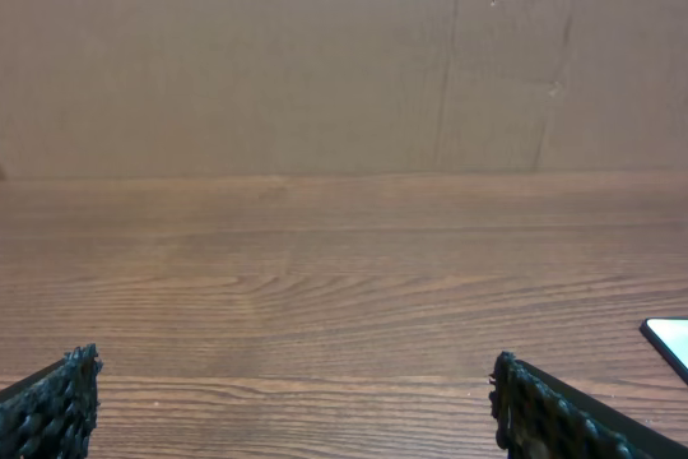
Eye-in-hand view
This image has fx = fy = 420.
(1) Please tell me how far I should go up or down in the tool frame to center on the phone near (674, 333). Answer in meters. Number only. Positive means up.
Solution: -0.134
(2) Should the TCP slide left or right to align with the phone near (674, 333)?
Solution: right
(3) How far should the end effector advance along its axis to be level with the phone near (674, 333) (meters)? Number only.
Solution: 0.174
